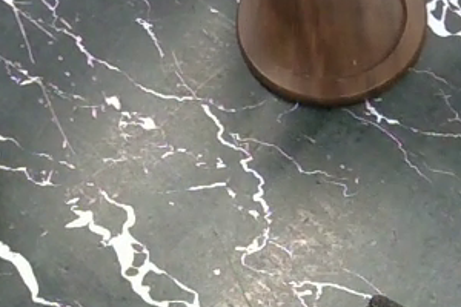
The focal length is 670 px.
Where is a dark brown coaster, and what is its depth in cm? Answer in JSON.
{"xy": [332, 3], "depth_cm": 32.0}
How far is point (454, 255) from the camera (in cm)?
28.4
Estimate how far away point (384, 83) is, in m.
0.306
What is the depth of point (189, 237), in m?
0.307
